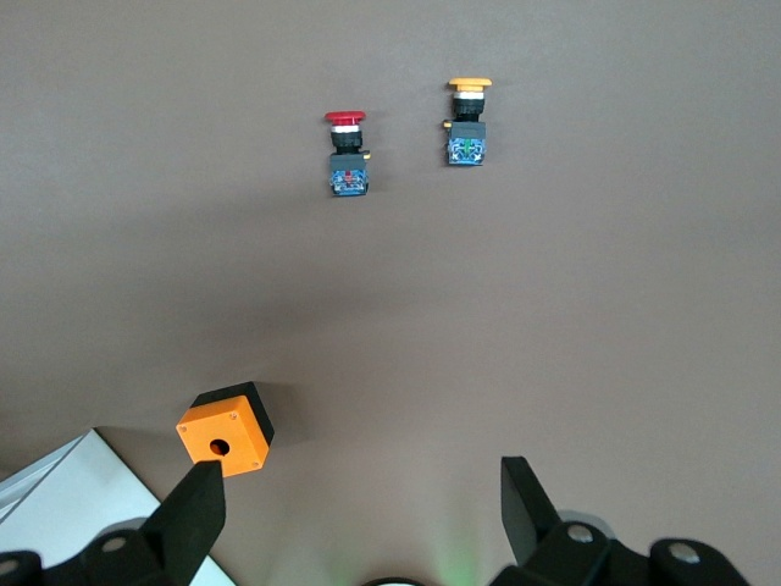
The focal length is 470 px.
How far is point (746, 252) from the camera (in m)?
0.509
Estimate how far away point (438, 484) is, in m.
0.609
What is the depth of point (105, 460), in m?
0.561
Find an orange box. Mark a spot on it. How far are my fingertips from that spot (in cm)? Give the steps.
Where the fingertips would meet: pixel (362, 466), depth: about 16.4 cm
Orange box: pixel (226, 427), depth: about 50.5 cm
Ahead = object depth - fingertip depth = 50.5 - 16.4 = 34.1 cm
Right of the fingertips: about -16.8 cm
Down from the fingertips: about 8.3 cm
Distance = sqrt(ahead^2 + right^2 + down^2) = sqrt(34.1^2 + (-16.8)^2 + 8.3^2) = 38.9 cm
